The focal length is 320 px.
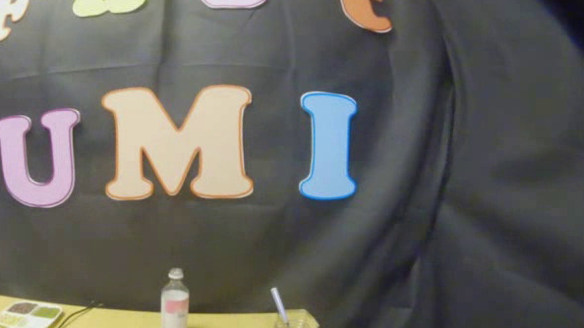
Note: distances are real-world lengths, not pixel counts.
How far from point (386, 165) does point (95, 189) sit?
783 millimetres

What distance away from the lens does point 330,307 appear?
82.6 centimetres

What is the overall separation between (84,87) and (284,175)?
575mm

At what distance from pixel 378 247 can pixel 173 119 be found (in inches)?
26.68

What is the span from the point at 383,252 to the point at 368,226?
0.366 ft

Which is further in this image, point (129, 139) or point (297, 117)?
point (297, 117)

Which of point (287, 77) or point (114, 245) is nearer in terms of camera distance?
point (114, 245)

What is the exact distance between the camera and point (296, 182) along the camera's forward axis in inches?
31.61

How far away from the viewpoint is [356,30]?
0.889m

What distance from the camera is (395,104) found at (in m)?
0.902

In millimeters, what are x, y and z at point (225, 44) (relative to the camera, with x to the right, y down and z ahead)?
(-141, -362, 777)

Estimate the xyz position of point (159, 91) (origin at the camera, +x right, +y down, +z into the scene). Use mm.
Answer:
(-308, -214, 720)

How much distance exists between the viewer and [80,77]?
0.668 m

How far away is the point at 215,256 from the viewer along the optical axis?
736 mm

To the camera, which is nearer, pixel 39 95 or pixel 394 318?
pixel 39 95

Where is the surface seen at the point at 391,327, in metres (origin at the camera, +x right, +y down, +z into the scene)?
(0.390, 0.557, 0.892)

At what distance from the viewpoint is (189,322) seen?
0.640 m

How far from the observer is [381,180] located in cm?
87.2

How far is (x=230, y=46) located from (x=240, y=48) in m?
0.026

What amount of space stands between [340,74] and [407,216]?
0.481 meters

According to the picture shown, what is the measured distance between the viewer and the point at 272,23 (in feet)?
2.680
